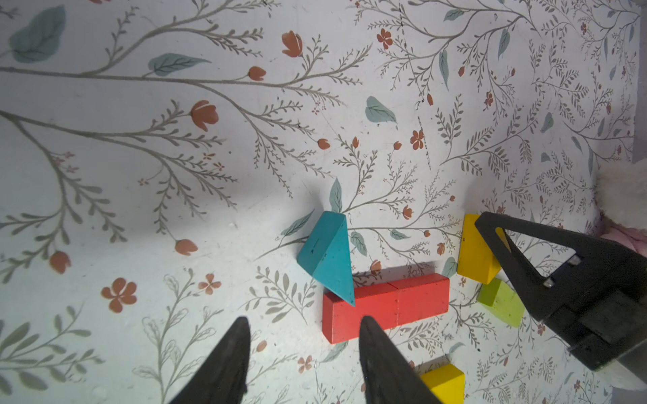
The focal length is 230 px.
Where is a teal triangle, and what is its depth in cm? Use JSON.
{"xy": [327, 254], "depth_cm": 13.8}
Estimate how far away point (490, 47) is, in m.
0.227
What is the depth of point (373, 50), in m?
0.175
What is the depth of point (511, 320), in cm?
24.3
